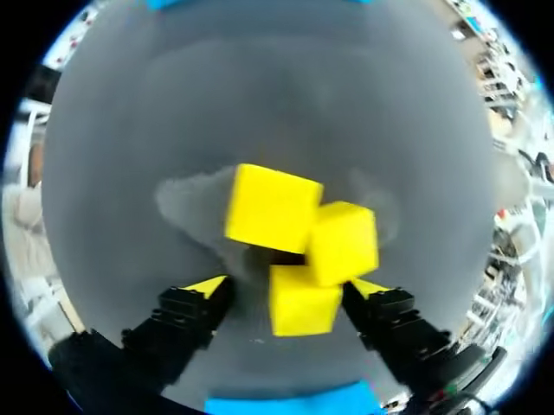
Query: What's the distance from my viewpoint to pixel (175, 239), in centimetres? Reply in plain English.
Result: Pixel (175, 239) appears at a camera distance of 9.3 centimetres.
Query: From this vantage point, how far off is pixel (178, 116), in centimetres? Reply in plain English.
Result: From the lens, pixel (178, 116) is about 8.3 centimetres away.
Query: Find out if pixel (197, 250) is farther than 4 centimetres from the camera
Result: Yes
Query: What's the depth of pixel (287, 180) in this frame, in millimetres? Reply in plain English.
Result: The distance from the camera to pixel (287, 180) is 70 millimetres.
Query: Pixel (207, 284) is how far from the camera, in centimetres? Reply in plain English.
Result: In this image, the depth of pixel (207, 284) is roughly 8.3 centimetres.
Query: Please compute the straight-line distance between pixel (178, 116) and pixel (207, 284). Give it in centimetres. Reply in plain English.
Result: Measured in 3D, the distance from pixel (178, 116) to pixel (207, 284) is 9.6 centimetres.
